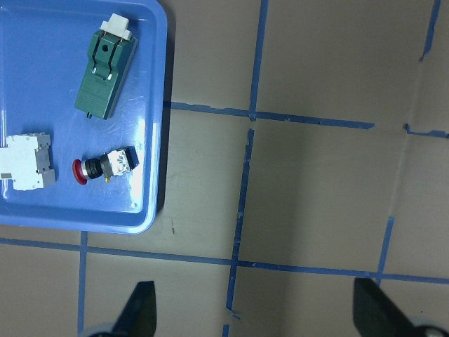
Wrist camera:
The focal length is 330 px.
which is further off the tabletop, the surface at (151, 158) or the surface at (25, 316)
The surface at (151, 158) is higher.
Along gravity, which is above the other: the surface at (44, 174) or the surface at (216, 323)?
It's the surface at (44, 174).
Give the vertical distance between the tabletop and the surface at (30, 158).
It's 3.5 centimeters up.
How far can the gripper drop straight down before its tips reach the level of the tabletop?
The drop is 34.2 centimeters.
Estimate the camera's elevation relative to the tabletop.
It's 48.8 centimeters up.
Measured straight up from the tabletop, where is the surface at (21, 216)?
Its height is 2.3 centimeters.
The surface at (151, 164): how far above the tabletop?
Its height is 2.5 centimeters.
